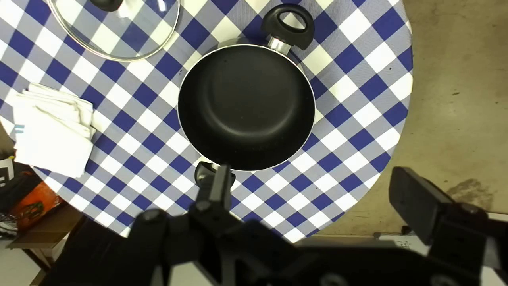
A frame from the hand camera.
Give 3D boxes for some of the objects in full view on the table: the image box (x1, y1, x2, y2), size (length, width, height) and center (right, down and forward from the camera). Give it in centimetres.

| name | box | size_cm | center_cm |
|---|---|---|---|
| black cooking pot | [178, 4, 315, 171] | [29.3, 24.2, 10.8] | [-1.5, -9.2, 54.8] |

